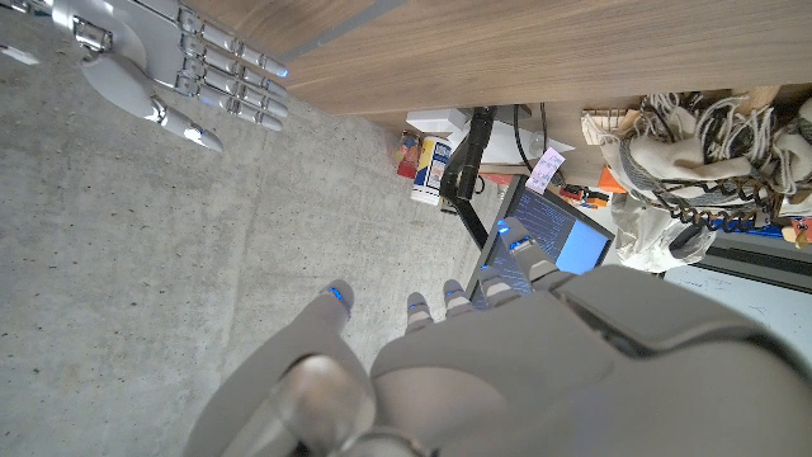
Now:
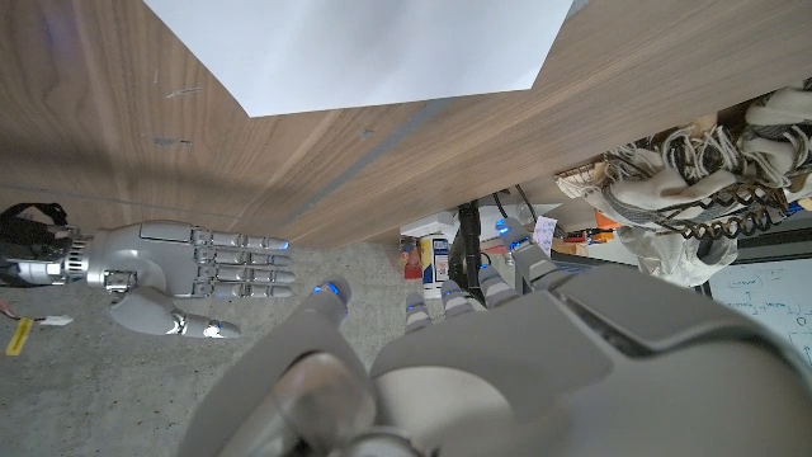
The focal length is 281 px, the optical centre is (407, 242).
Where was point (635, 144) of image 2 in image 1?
[678, 98]
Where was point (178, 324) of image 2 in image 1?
[157, 113]
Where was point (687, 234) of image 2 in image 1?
[675, 213]
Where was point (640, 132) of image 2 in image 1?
[692, 82]
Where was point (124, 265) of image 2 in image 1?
[98, 20]
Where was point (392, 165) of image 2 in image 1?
[421, 21]
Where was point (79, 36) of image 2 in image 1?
out of view
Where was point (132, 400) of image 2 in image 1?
[106, 191]
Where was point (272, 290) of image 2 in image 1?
[261, 117]
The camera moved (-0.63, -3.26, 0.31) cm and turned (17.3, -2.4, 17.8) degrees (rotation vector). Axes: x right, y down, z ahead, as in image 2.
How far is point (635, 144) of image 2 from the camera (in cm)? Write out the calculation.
In image 1: (678, 98)
Lens distortion: small, but non-square pixels can throw off triangulation
Estimated depth ≈ 44.2 cm
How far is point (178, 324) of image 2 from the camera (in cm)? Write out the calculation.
In image 1: (157, 113)
Lens distortion: small, but non-square pixels can throw off triangulation
Estimated depth ≈ 33.3 cm
